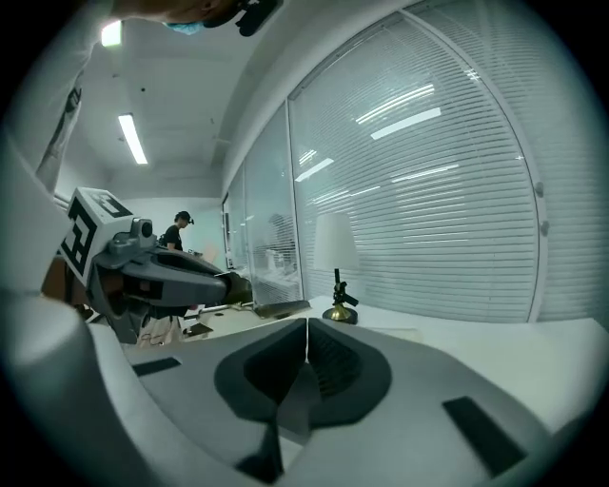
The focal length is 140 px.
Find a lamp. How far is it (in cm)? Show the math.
Pixel: (335, 243)
Edges: (316, 268), (357, 268)
Apparent size = 357 - 316 = 41 px
Actual size ≈ 12.8 cm
Distance = focal length * actual size / apparent size = 140 * 12.8 / 41 = 43.7 cm
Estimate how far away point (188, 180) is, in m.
2.846
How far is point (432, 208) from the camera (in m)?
0.379
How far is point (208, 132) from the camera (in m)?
2.069
